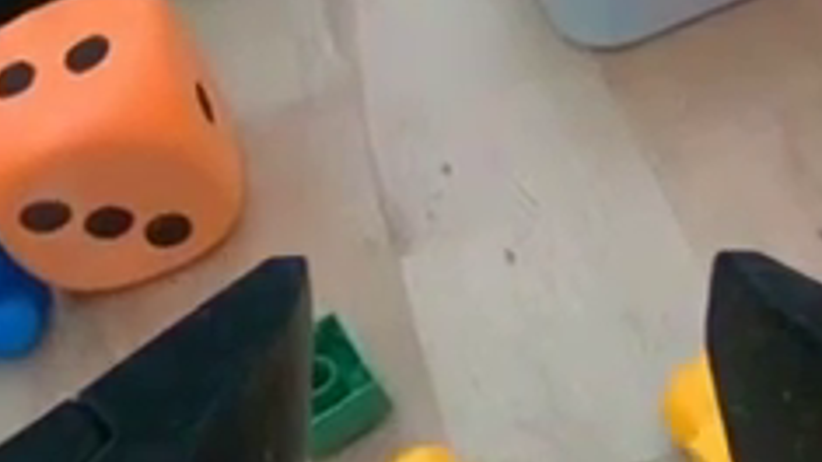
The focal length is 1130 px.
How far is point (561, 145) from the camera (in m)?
0.406
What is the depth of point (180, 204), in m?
0.388
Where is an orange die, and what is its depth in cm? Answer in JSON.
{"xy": [92, 134], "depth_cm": 36.3}
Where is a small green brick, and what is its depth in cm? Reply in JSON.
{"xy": [348, 407], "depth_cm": 34.0}
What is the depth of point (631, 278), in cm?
36.4
